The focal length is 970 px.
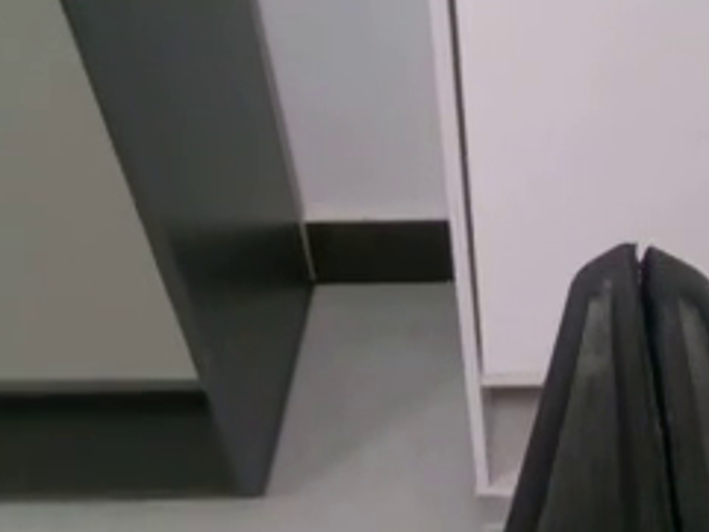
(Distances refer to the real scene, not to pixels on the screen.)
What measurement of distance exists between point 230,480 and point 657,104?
0.483 m

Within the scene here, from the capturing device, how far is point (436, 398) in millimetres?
916

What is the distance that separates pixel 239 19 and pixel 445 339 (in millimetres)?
349

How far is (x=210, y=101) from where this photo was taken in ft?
2.569

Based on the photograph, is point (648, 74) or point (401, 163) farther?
point (401, 163)

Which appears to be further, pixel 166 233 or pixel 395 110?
pixel 395 110

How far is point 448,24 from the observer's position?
57.2cm

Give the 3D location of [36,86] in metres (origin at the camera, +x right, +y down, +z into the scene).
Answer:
(-0.178, -0.103, 0.616)

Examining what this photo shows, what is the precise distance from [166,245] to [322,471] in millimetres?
285

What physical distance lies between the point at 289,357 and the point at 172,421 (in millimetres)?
123

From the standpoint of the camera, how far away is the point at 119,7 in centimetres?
63.5

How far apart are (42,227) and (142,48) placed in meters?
0.135

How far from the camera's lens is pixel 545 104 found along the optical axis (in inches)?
23.65

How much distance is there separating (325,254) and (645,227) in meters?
0.460

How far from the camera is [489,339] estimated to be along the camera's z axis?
0.749m

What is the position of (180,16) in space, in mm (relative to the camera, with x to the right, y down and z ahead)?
(-116, -174, 729)

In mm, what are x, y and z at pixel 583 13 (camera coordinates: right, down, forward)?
(133, -147, 553)

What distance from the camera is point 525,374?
0.755 metres

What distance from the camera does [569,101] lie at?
595mm

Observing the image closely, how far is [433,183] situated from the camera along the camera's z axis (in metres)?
0.973
